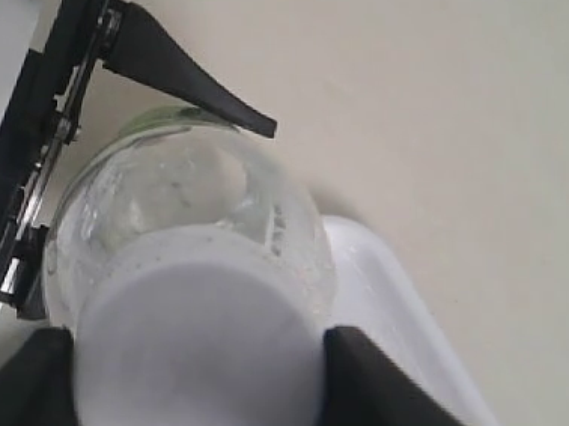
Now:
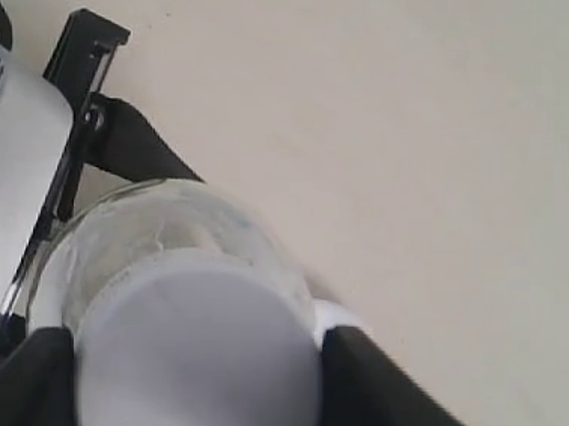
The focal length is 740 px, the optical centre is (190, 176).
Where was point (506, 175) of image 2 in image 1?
out of view
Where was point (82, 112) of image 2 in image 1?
[98, 17]
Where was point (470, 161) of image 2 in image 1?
[545, 106]
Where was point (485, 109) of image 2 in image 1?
[565, 51]
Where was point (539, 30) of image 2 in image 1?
out of view
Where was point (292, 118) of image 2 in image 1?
[347, 62]
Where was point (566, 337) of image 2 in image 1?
out of view
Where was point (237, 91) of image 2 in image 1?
[290, 35]
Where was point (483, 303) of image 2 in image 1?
[555, 257]
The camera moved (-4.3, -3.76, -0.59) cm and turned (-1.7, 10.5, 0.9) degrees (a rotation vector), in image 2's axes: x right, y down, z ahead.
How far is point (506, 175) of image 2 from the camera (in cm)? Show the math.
In image 1: out of view, so can't triangulate
Depth ~ 37.7 cm
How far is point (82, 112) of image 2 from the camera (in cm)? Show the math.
In image 1: (98, 17)
Lens distortion: small
With the camera's turn undone = (98, 17) rotated by (1.7, -10.5, -0.9) degrees = (-49, -11)
Parallax in x = -49 - 82 = -131 px
Pixels from centre = -49 - 190 = -239 px
Depth = (focal length * move right - pixels from centre * move ahead) / parallax = (740 * (-4.3) - (-239) * (-0.59)) / (-131) = (-3182 - 141.01) / (-131) = -3323.01 / (-131) = 25.4 cm
